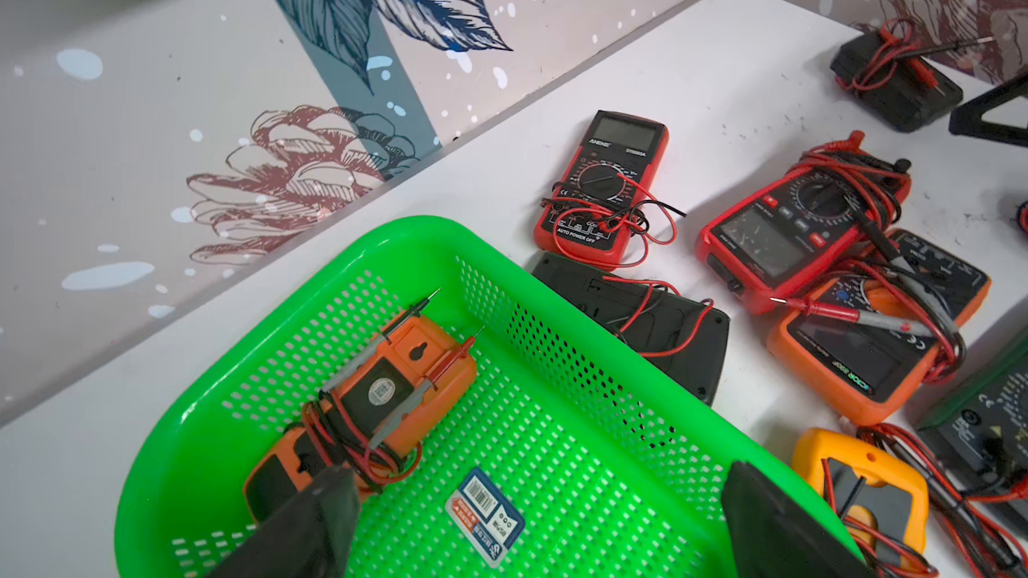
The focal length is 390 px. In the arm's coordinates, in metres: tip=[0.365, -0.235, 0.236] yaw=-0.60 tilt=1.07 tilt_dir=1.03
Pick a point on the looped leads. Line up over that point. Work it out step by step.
Looped leads: at (352, 444)
Where the gripper would land: (575, 522)
Error right in the image ≈ -0.151 m
Error up in the image ≈ 0.042 m
Image right, in the arm's axes = (cos(yaw), sin(yaw)) = (cos(-0.60), sin(-0.60)) = (0.825, -0.565)
Image up, in the arm's axes = (-sin(yaw), cos(yaw)) = (0.565, 0.825)
Move = error right × image right + error up × image up = -0.151 × (0.825, -0.565) + 0.042 × (0.565, 0.825) = (-0.101, 0.120) m
Goal = tip + move = (0.365, -0.235) + (-0.101, 0.120) = (0.264, -0.115) m
Distance to move = √((-0.101)² + 0.120²) = 0.157 m
Lined up before moving (within 0.02 m)? 0.157 ≥ 0.02, so no
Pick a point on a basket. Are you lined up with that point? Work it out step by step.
Basket: at (592, 492)
Where the gripper would land: (575, 522)
Error right in the image ≈ 0.013 m
Error up in the image ≈ 0.017 m
Image right, in the arm's axes = (cos(yaw), sin(yaw)) = (cos(-0.60), sin(-0.60)) = (0.825, -0.565)
Image up, in the arm's axes = (-sin(yaw), cos(yaw)) = (0.565, 0.825)
Move = error right × image right + error up × image up = 0.013 × (0.825, -0.565) + 0.017 × (0.565, 0.825) = (0.020, 0.007) m
Goal = tip + move = (0.365, -0.235) + (0.020, 0.007) = (0.385, -0.228) m
Distance to move = √(0.020² + 0.007²) = 0.021 m
Lined up (within 0.02 m)? 0.021 ≥ 0.02, so no
